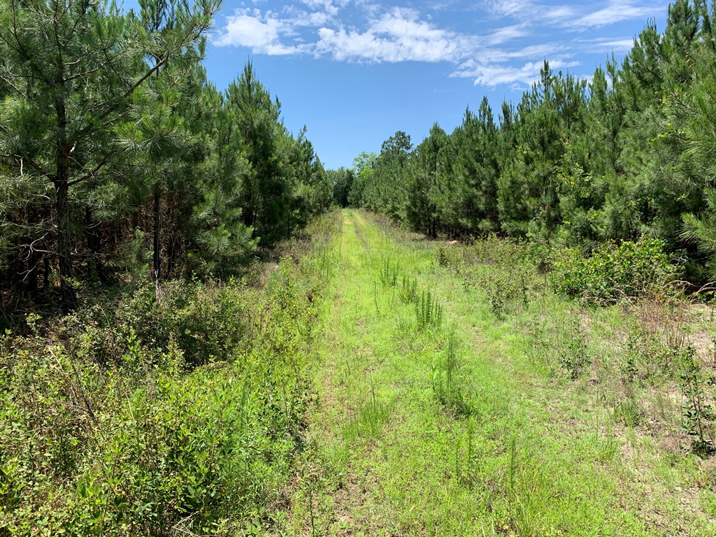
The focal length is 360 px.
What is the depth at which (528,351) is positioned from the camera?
5.39 m

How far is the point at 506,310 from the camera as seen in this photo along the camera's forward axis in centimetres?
728

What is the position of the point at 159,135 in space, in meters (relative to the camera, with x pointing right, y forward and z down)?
(-2.71, 4.93, -1.81)

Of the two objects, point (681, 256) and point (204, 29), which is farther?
point (681, 256)

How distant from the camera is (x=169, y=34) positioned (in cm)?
496

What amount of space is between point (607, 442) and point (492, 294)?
4755mm

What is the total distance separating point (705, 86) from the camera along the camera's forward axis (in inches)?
198

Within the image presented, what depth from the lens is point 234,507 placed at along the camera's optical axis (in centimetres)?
279

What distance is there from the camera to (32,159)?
459cm

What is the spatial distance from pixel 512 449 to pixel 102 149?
622 centimetres

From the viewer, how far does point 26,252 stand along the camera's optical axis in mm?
6281

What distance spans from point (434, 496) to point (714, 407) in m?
3.13

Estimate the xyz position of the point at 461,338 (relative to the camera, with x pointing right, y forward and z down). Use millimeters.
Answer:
(1756, 6133, 1184)

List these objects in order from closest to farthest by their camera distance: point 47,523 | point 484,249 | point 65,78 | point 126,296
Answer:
point 47,523 → point 65,78 → point 126,296 → point 484,249

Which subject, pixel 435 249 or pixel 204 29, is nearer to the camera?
pixel 204 29

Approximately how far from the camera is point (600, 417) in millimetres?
3883

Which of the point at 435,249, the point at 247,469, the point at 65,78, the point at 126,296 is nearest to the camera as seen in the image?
the point at 247,469

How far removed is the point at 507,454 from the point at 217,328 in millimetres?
4283

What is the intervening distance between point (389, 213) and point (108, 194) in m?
27.3

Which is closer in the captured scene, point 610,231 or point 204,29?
point 204,29

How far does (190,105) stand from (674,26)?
10.0 metres

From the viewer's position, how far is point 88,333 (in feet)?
13.4

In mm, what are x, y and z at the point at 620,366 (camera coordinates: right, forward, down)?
(3294, 4520, 1224)
